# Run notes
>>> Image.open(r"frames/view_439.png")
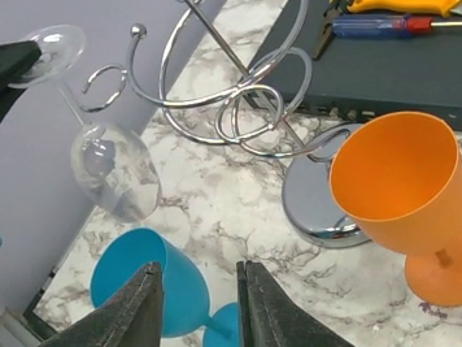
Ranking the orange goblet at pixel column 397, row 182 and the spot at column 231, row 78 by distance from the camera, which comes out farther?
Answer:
The spot at column 231, row 78.
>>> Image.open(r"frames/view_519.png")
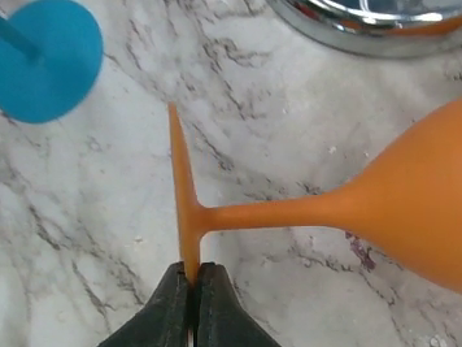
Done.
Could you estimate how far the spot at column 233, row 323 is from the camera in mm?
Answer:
97 mm.
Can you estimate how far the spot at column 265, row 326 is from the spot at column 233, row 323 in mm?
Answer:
147 mm.
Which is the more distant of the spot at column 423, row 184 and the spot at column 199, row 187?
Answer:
The spot at column 199, row 187.
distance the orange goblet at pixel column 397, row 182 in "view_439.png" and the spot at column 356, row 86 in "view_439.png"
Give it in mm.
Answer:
198 mm.
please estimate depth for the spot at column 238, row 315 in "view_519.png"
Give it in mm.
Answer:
101 mm.
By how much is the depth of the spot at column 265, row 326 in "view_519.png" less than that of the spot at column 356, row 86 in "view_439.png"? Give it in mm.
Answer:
322 mm.
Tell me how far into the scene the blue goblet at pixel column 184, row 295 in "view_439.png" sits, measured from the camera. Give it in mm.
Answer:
410 mm.
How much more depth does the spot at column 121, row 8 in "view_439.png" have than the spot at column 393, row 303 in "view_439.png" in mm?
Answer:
374 mm.
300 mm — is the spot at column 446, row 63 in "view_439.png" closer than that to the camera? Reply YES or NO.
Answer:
NO.
